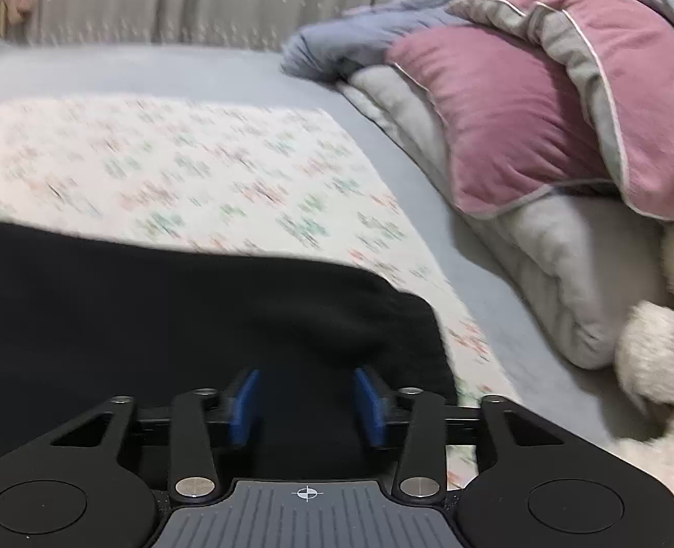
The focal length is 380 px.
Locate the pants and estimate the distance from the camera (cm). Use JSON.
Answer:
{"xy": [154, 307], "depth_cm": 16.0}

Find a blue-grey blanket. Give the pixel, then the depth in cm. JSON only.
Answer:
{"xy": [359, 39], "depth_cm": 74.8}

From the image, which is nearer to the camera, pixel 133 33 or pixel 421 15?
pixel 421 15

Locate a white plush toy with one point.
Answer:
(667, 338)

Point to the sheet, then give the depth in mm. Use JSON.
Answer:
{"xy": [154, 163], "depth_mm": 361}

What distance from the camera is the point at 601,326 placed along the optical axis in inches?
9.04

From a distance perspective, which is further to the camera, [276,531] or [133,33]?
[133,33]

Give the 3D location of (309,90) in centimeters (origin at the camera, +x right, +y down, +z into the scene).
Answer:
(-5.6, -41.1, 79.2)

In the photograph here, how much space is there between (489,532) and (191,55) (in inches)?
46.60

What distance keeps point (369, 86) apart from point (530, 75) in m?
0.403

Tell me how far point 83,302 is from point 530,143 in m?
0.356

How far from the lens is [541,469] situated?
0.057 metres

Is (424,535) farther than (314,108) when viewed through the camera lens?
No

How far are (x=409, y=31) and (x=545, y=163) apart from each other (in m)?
0.679

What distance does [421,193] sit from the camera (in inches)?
18.32

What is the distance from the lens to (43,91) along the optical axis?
512 millimetres

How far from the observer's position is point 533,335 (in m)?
0.295

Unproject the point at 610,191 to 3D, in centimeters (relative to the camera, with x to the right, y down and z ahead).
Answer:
(26.4, -8.0, 29.6)

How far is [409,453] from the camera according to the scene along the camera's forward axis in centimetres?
6.7

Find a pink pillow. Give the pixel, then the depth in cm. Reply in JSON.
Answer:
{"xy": [538, 101], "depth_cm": 30.1}

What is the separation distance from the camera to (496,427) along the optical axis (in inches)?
2.95

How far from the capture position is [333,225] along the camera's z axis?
35.1 centimetres
